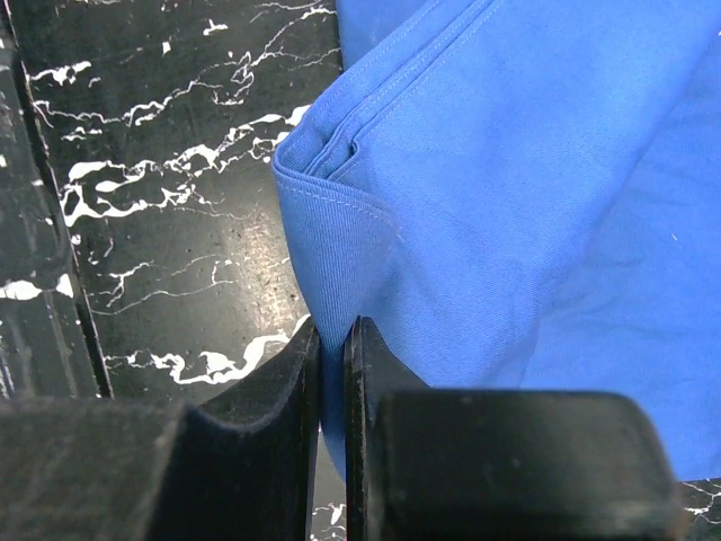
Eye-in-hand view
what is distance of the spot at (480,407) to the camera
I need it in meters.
about 0.033 m
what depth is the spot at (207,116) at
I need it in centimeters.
about 28.9 cm
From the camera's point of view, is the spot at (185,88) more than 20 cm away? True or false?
true
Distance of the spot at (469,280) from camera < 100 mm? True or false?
false
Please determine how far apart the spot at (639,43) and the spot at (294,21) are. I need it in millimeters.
about 201 mm
